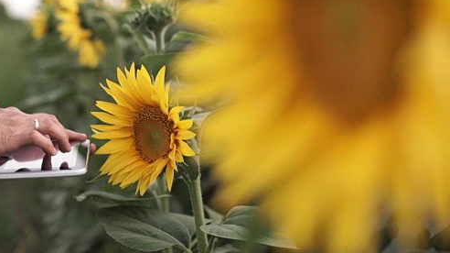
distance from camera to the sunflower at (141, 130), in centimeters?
About 146.1 cm.
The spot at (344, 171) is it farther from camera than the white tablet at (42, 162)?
No.
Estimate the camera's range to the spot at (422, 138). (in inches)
About 30.4 in.
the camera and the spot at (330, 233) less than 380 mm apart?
No.
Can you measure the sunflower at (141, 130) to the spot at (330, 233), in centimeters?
About 69.1 cm.
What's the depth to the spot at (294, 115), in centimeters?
About 80.2 cm.
